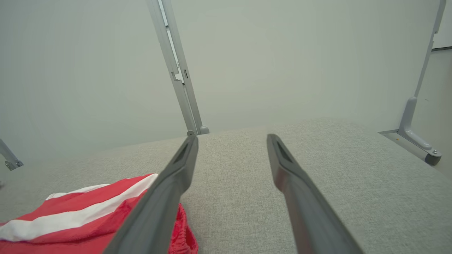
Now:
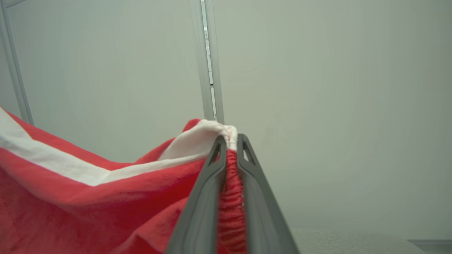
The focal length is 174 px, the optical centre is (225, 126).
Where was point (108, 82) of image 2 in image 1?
[36, 18]
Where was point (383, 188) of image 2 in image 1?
[332, 89]
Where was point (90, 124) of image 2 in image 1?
[31, 76]
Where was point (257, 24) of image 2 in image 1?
out of view
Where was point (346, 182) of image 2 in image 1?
[302, 89]
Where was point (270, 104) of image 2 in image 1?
[225, 19]
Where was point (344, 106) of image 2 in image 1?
[296, 12]
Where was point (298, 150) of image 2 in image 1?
[258, 65]
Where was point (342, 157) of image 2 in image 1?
[297, 65]
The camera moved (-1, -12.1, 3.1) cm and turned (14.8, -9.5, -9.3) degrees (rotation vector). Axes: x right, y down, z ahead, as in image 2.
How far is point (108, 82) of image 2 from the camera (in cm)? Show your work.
Match in image 1: (36, 18)
Lens distortion: too large to triangulate
Depth ≈ 75.0 cm
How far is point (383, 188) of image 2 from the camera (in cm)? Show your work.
Match in image 1: (332, 89)
Lens distortion: too large to triangulate
Depth ≈ 61.6 cm
